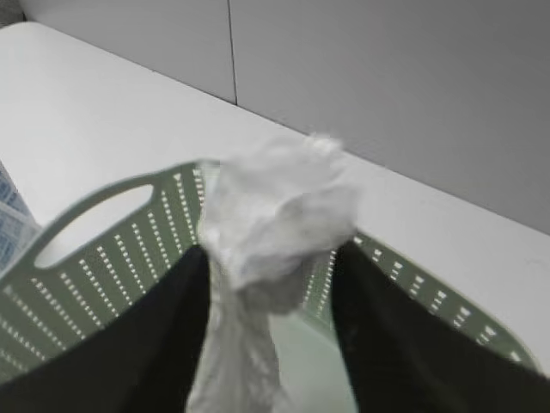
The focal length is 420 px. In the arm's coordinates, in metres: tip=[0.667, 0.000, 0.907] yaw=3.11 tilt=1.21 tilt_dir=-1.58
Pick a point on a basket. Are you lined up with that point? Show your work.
Basket: at (54, 305)
Going straight down, the gripper lands at: (272, 279)
Offset right in the picture: about -0.114 m
Offset up in the picture: about 0.045 m (as if seen from straight overhead; perspective puts the point's pixel below the landing spot)
Picture right, in the arm's axes = (cos(yaw), sin(yaw)) = (cos(3.11), sin(3.11)) = (-1.000, 0.032)
Picture up, in the arm's axes = (-sin(yaw), cos(yaw)) = (-0.032, -1.000)
Move = offset right * picture right + offset up * picture up = -0.114 * (-1.000, 0.032) + 0.045 * (-0.032, -1.000) = (0.113, -0.049) m
New position = tip + move = (0.667, 0.000) + (0.113, -0.049) = (0.780, -0.049) m
Distance to move = sqrt(0.113^2 + (-0.049)^2) = 0.123 m
Lined up (within 0.02 m)? 0.123 >= 0.02, so no
